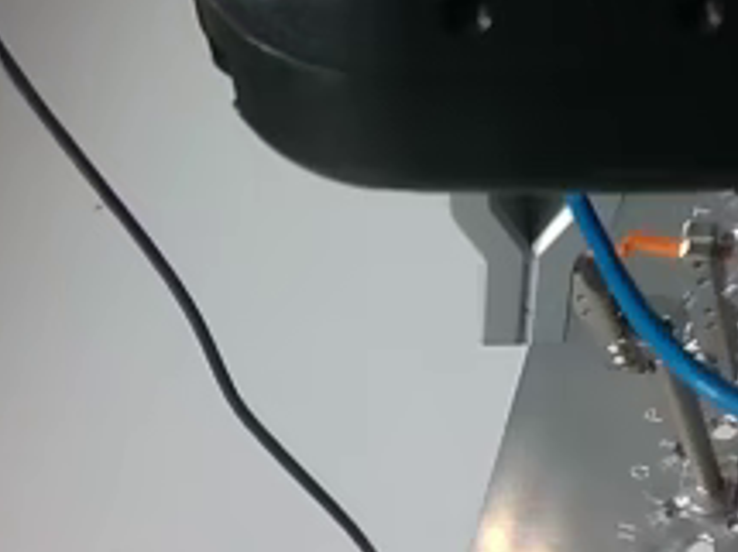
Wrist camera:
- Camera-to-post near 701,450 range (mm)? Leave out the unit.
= 295
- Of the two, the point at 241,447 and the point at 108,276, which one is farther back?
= point at 108,276
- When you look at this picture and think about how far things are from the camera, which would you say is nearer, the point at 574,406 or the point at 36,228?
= point at 574,406
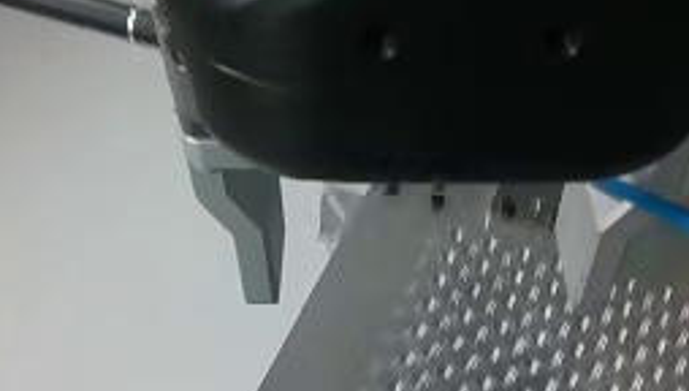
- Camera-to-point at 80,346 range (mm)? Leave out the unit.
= 1268
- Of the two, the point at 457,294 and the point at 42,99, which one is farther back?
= point at 42,99
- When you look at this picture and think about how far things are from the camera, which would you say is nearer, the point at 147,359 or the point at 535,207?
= point at 535,207
